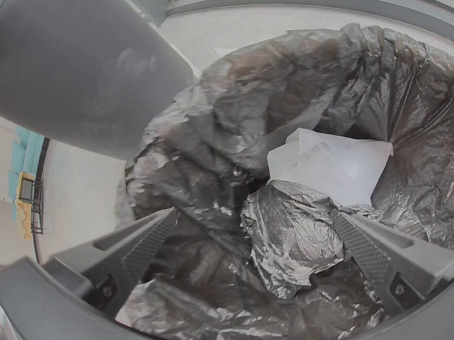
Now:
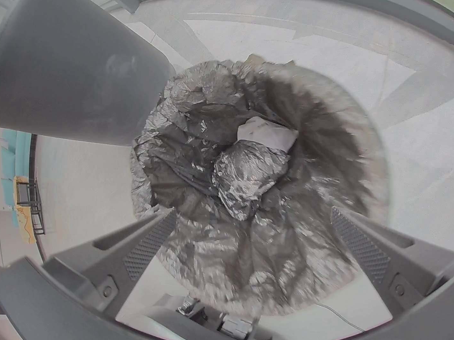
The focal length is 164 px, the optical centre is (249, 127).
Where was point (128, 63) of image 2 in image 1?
[145, 62]
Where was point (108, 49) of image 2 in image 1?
[124, 41]
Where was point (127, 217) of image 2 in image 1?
hidden
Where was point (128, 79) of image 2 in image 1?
[143, 81]
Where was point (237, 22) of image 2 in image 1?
[270, 34]
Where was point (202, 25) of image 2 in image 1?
[231, 38]
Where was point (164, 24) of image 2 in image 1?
[189, 36]
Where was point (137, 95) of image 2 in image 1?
[151, 103]
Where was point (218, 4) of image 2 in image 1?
[249, 17]
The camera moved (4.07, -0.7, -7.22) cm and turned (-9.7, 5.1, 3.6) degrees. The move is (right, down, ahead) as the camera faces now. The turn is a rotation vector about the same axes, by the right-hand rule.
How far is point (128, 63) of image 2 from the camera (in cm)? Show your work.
Match in image 1: (145, 62)
Lens distortion: too large to triangulate
Depth ≈ 27.8 cm
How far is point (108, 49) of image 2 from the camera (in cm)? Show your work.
Match in image 1: (124, 41)
Lens distortion: too large to triangulate
Depth ≈ 23.2 cm
